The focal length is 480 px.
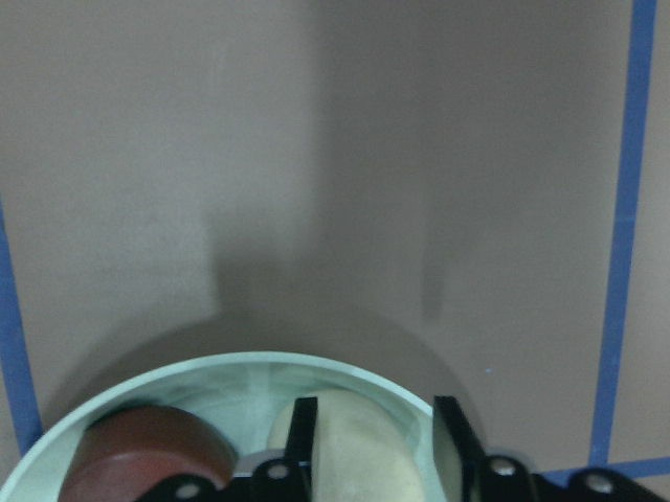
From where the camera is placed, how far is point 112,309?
0.182m

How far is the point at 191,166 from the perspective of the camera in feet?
0.573

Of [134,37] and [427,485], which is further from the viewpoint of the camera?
[427,485]

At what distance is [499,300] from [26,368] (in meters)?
0.188

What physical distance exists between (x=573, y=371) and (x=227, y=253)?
15.7cm

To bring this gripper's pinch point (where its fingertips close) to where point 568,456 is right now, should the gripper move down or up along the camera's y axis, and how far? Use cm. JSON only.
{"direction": "down", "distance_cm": 3.7}

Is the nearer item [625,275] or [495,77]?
[495,77]

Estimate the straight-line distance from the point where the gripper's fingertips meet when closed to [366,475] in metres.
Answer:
0.015

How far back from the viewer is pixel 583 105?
187mm

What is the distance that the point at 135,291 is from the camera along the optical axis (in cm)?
18.2

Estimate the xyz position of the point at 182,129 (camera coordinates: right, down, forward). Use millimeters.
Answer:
(-56, -43, 171)

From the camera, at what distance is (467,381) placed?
0.679 ft

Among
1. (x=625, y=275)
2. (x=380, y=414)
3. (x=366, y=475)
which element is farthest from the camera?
(x=625, y=275)

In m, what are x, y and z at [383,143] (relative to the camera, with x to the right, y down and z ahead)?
(0.016, -0.040, 0.181)

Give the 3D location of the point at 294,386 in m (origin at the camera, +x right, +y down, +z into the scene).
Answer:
(-0.017, 0.053, 0.188)

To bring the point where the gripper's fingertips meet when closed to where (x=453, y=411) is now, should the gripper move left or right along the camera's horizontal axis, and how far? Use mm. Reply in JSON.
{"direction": "right", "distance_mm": 22}

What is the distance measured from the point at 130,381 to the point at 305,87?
118mm

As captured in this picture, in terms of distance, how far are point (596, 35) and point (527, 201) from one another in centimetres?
6.7

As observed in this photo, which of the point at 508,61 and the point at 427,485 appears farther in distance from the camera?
the point at 427,485

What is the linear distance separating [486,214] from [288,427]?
0.111 m

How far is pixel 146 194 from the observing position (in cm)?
17.5

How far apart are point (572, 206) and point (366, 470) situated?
0.424 ft

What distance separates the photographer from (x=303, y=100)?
17.4cm

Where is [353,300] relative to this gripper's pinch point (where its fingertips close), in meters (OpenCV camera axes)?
(-0.006, -0.038, 0.032)

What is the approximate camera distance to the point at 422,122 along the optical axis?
18.1 cm

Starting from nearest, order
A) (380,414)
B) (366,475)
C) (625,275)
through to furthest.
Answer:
1. (366,475)
2. (380,414)
3. (625,275)

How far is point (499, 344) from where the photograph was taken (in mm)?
205
